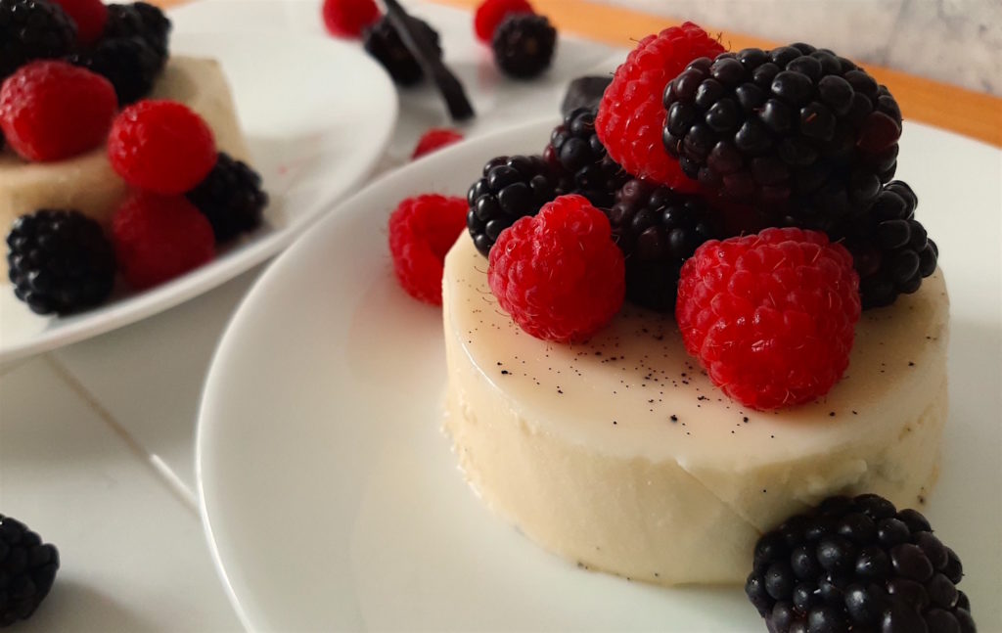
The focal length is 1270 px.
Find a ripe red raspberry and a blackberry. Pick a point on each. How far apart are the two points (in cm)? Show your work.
Ripe red raspberry: at (769, 314), depth ≈ 15.9 cm
Blackberry: at (786, 130), depth ≈ 15.9 cm
Gap across the image ≈ 2.3 cm
Depth gap = 15.9 − 15.9 = 0.0 cm
Total distance = √(gap across the image² + depth gap²) = √(2.3² + 0.0²) = 2.3 cm
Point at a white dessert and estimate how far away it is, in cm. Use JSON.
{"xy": [679, 434], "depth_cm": 17.0}
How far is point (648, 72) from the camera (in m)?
0.18
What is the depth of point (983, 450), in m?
0.19
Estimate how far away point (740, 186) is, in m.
0.16
